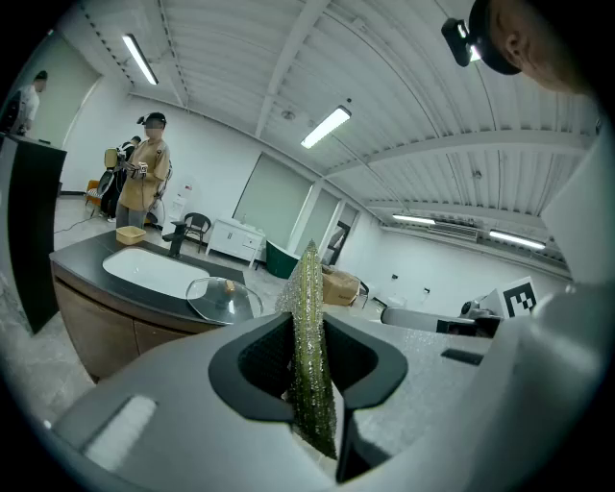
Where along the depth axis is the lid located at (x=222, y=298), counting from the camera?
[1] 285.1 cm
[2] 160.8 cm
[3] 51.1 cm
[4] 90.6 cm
[3] 51.1 cm

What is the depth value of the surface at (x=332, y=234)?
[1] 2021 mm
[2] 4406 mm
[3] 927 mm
[2] 4406 mm

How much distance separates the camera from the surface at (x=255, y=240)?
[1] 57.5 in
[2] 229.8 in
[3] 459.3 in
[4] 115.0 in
[4] 115.0 in

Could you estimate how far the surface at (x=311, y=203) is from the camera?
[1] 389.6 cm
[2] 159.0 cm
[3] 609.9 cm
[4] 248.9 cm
[1] 389.6 cm

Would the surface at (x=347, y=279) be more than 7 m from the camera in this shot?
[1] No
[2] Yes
[1] No

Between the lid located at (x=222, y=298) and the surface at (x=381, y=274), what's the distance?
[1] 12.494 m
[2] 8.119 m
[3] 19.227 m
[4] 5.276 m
[4] 5.276 m

